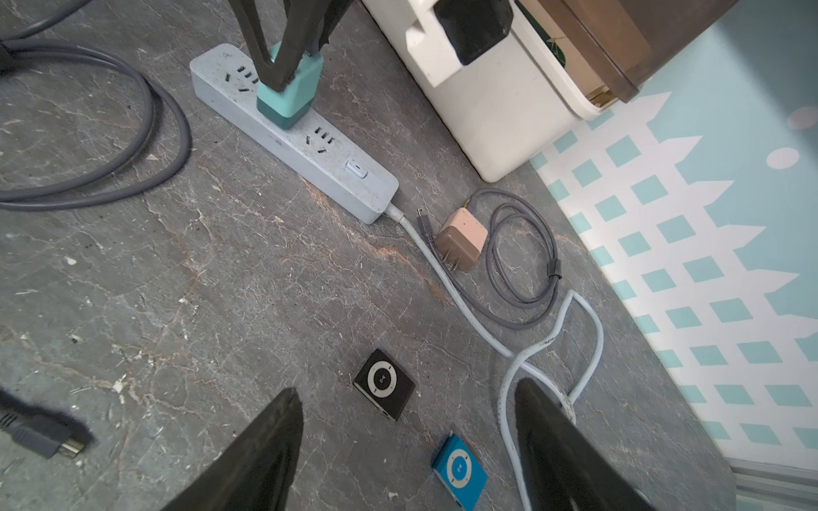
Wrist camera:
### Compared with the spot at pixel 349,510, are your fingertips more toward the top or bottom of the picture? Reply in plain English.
The fingertips are closer to the top edge than the spot at pixel 349,510.

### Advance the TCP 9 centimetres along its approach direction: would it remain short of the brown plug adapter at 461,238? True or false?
true

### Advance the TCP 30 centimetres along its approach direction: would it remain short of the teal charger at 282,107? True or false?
false

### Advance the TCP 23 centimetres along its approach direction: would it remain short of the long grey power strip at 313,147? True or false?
false

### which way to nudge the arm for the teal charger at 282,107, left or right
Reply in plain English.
Measured against the claw, the teal charger at 282,107 lies left.

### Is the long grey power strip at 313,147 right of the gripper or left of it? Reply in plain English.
With the gripper as reference, the long grey power strip at 313,147 sits to the left.

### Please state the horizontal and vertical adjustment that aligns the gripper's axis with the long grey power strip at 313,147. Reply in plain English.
In the gripper frame, pointing the fingers straight at the long grey power strip at 313,147 calls for a shift of 7.4 centimetres left and 5.2 centimetres up.

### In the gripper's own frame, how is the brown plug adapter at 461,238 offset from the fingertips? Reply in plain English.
Measured from the fingertips in gripper coordinates, the brown plug adapter at 461,238 lies 5.4 centimetres right, 2.8 centimetres down and 18.9 centimetres forward.

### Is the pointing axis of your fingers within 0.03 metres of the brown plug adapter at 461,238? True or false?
false

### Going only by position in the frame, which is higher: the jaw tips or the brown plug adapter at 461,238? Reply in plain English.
The brown plug adapter at 461,238 is higher in the frame.

